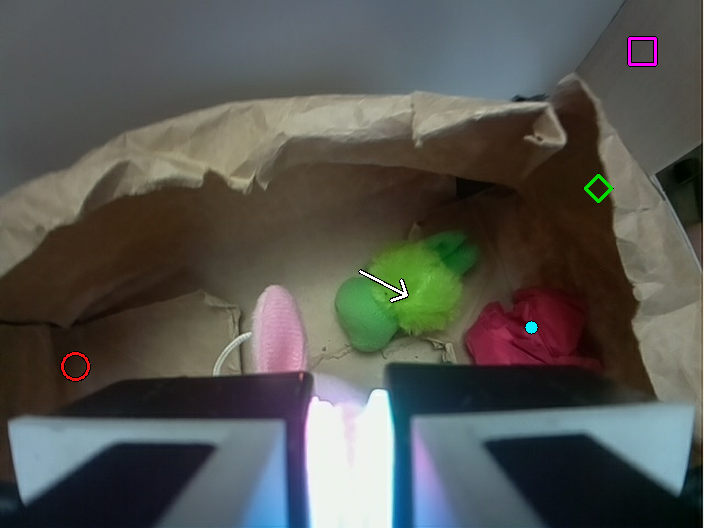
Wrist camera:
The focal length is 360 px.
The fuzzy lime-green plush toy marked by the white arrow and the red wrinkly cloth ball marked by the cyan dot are 2.2 inches apart.
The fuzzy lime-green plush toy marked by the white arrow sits 6.5 inches from the camera.
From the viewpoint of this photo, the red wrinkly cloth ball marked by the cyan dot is 6.1 inches away.
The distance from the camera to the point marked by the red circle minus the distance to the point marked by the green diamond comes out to 4.0 inches.
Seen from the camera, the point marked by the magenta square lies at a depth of 6.3 inches.
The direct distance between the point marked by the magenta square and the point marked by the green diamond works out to 5.1 inches.
